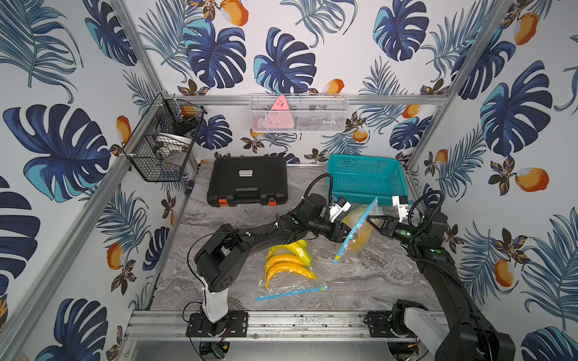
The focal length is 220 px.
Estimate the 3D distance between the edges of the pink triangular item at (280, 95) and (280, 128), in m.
0.127
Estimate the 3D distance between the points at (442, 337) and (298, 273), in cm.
46.8
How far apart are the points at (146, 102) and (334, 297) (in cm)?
102.4
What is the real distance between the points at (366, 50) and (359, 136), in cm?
40.0
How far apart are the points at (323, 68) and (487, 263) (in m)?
0.907
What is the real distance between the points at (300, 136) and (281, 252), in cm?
58.0
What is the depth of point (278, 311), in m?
0.800
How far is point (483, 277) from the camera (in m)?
0.786
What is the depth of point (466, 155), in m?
0.865
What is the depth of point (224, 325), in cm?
67.1
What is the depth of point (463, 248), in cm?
88.0
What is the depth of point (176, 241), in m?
0.974
